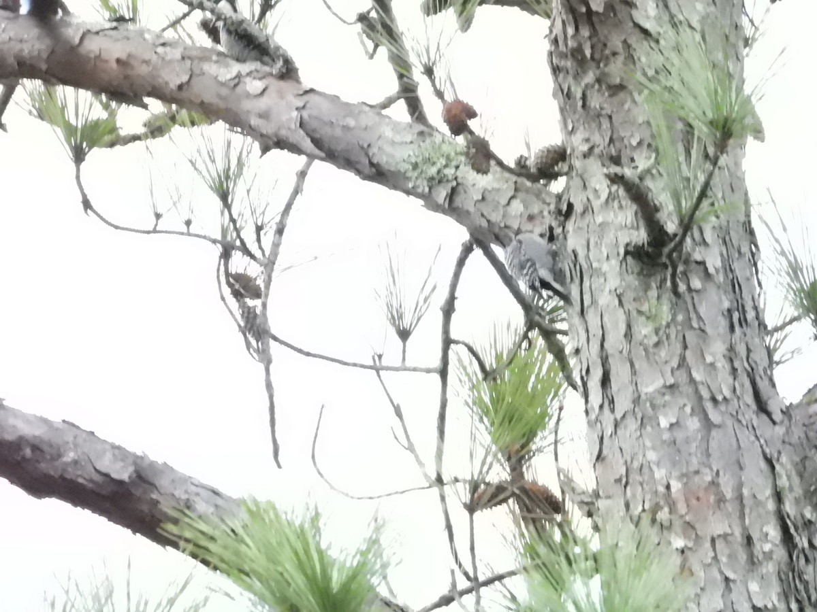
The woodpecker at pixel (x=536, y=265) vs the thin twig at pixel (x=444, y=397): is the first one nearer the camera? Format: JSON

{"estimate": true}

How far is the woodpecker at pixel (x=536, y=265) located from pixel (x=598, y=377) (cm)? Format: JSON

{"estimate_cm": 22.3}

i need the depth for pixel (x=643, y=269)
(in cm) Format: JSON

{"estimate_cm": 176.0}

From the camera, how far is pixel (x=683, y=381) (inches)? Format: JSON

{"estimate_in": 67.4}

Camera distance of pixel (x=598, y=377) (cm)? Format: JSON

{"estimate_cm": 178.1}

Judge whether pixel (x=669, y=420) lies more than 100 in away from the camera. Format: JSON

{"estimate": false}

